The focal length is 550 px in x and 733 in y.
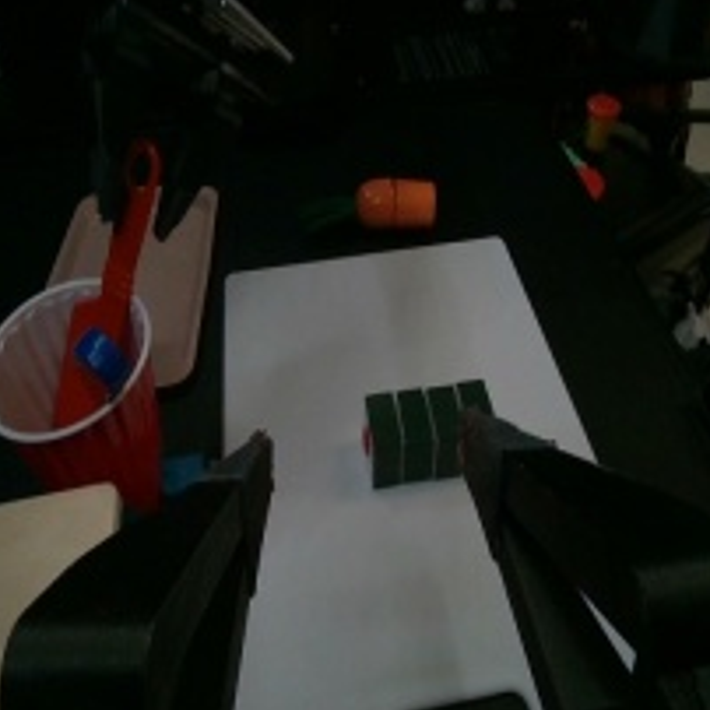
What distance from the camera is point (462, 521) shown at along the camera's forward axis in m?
0.38

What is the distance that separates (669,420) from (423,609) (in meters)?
0.23

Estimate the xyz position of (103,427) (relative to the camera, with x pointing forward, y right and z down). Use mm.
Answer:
(303, -139, 30)

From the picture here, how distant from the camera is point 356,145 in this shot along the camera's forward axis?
2.077ft

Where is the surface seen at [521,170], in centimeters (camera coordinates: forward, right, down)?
(60.5, 18.4, -15.3)

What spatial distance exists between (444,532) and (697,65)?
2.022 ft

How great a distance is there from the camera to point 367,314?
0.49m

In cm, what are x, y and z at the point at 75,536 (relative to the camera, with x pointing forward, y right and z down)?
(25.6, -13.1, 6.4)

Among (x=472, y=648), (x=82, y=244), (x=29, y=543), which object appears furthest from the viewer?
(x=82, y=244)

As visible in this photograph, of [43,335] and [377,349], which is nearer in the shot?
[43,335]

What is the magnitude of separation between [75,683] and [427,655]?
294 millimetres

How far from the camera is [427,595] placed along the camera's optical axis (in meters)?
0.35

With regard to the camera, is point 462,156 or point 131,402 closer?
point 131,402

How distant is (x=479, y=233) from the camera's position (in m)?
0.55

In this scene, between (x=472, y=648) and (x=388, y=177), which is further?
(x=388, y=177)

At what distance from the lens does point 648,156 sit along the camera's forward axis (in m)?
0.89

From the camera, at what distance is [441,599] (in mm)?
350

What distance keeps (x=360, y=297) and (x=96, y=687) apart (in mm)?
439

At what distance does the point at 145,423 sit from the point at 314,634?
14.3 cm

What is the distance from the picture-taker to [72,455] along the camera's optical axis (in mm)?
302

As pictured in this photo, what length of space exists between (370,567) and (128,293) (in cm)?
20.2

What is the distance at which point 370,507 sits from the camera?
1.268ft

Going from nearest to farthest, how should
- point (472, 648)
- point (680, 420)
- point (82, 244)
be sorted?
point (472, 648), point (680, 420), point (82, 244)
